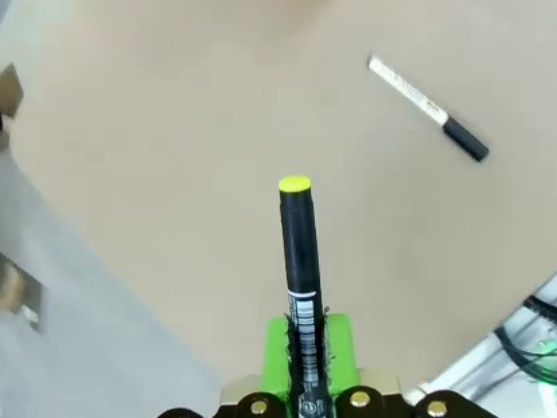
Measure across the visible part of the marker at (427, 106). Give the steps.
Real size ≈ 13.9 cm
Edge pixels: (369, 57), (485, 156)
Size in the image = √((485 - 369)² + (156 - 57)²) = 153 px
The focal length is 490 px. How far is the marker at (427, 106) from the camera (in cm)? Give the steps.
Depth = focal length · real size / size in the image = 490 · 13.9 / 153 = 44.5 cm
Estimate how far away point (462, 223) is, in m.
0.442
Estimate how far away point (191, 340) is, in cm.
58.6
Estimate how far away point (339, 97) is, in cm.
45.4
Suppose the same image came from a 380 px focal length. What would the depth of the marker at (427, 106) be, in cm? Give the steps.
Depth = focal length · real size / size in the image = 380 · 13.9 / 153 = 34.5 cm
